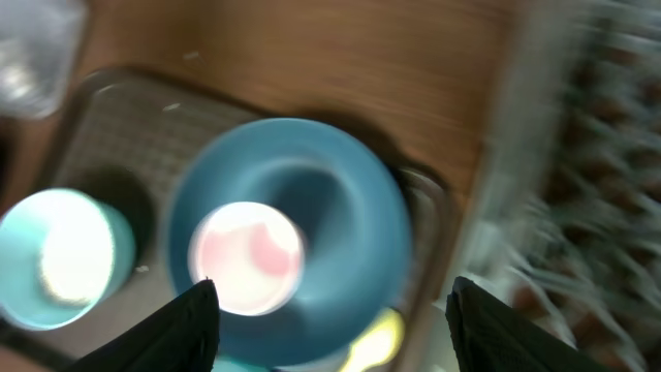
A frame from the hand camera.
Query: Before grasping the blue-inside cup seen at (56, 207), does the gripper need to go left? Yes or no?
Result: Yes
Query: How far ahead along the tool axis is the blue-inside cup seen at (56, 207) from the TCP? A rough figure will do.
Result: ~198mm
